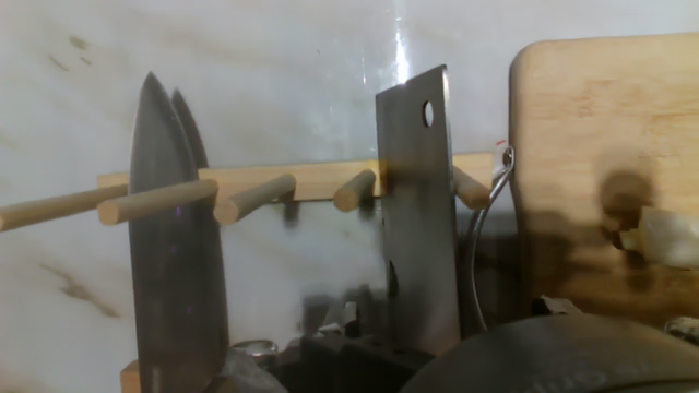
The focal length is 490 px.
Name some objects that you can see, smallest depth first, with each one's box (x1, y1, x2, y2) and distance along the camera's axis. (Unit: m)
1. wooden peg rack: [0, 153, 494, 231]; 0.172 m
2. large kitchen knife: [376, 66, 461, 355]; 0.207 m
3. white plastic piece: [619, 207, 699, 270]; 0.227 m
4. wooden cutting board: [511, 34, 699, 325]; 0.244 m
5. large kitchen knife: [129, 73, 227, 393]; 0.254 m
6. curved metal handle: [463, 146, 514, 332]; 0.270 m
7. large kitchen knife: [173, 90, 229, 359]; 0.276 m

